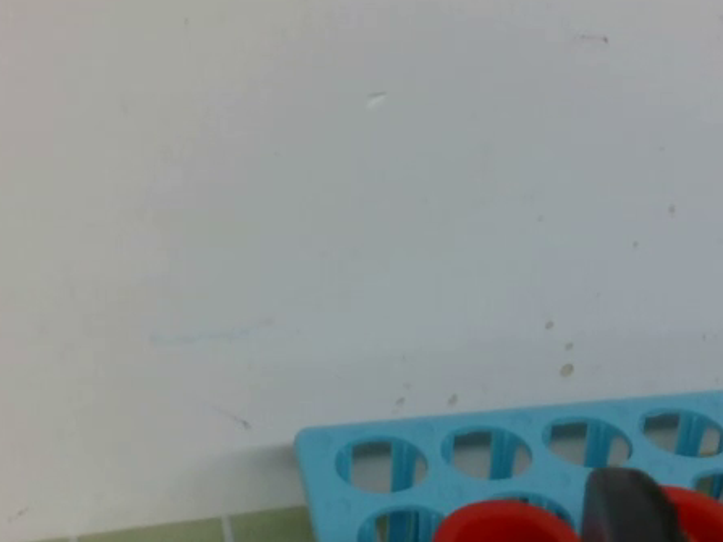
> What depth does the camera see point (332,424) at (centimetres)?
approximately 33.3cm
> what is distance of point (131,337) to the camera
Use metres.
approximately 0.301m
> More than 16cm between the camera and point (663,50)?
yes
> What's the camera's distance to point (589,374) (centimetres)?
approximately 35.1cm
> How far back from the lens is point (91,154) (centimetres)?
approximately 27.2cm
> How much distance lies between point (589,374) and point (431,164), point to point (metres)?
approximately 0.107m
